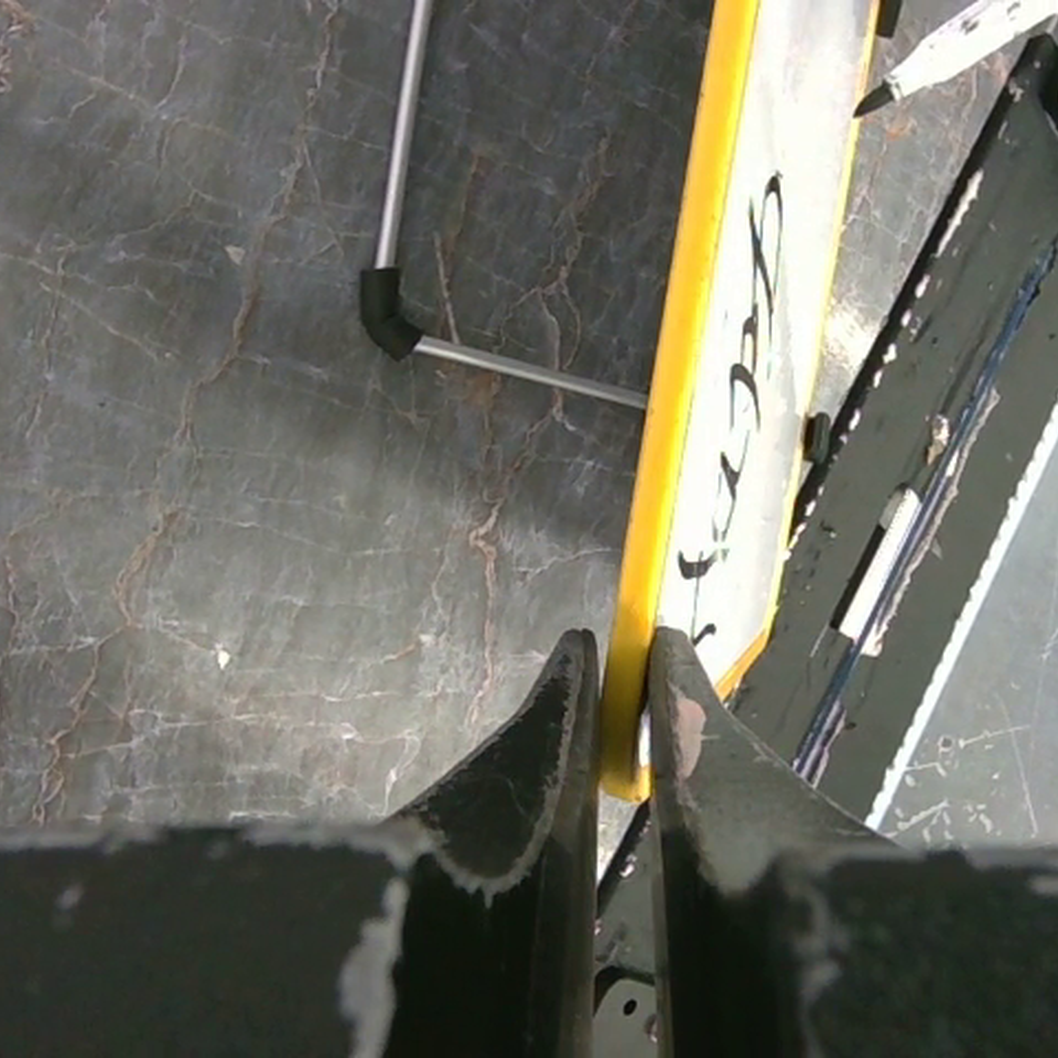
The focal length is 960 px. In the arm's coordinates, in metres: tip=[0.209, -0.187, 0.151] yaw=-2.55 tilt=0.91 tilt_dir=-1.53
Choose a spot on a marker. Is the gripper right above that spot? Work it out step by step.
Marker: at (955, 49)
Where the gripper would land: (341, 537)
Error right in the picture ≈ 0.062 m
Error up in the picture ≈ 0.098 m
Picture right, in the arm's axes = (cos(yaw), sin(yaw)) = (cos(-2.55), sin(-2.55)) = (-0.830, -0.558)
Picture up, in the arm's axes = (-sin(yaw), cos(yaw)) = (0.558, -0.830)
Move = error right * picture right + error up * picture up = 0.062 * (-0.830, -0.558) + 0.098 * (0.558, -0.830) = (0.003, -0.116) m
Target = tip + move = (0.209, -0.187) + (0.003, -0.116) = (0.212, -0.303) m
Distance to move = sqrt(0.003^2 + (-0.116)^2) = 0.116 m
Lined up (within 0.02 m)? 0.116 >= 0.02, so no
